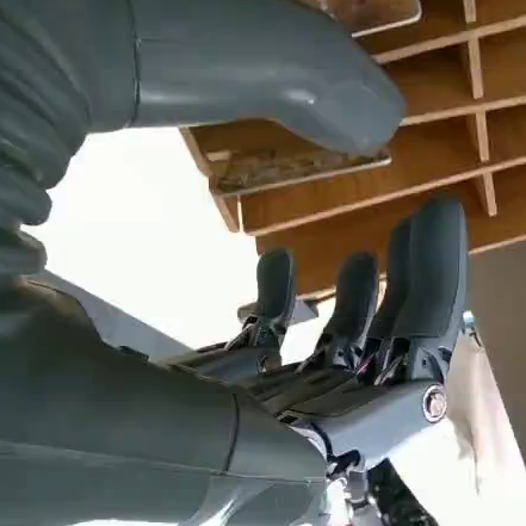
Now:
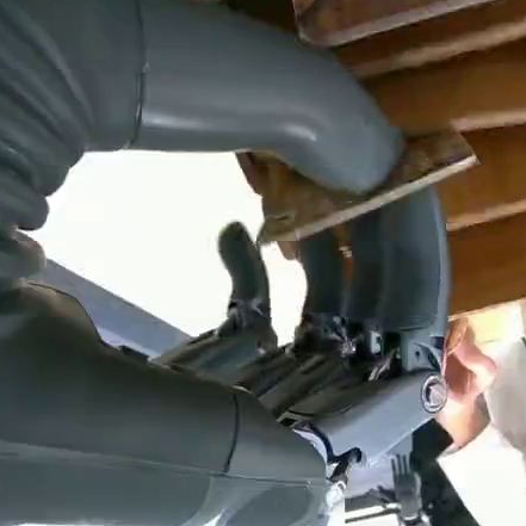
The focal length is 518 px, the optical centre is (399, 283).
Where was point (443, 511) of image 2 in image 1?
[389, 493]
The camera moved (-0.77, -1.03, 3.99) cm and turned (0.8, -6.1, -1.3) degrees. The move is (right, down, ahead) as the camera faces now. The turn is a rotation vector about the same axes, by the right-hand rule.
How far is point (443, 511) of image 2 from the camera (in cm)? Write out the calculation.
In image 1: (389, 493)
Lens distortion: small
With the camera's turn undone = (389, 493) rotated by (-0.8, 6.1, 1.3) degrees = (439, 502)
Parallax in y = 502 - 511 = -9 px, too small to triangulate
Depth: about 197.7 cm
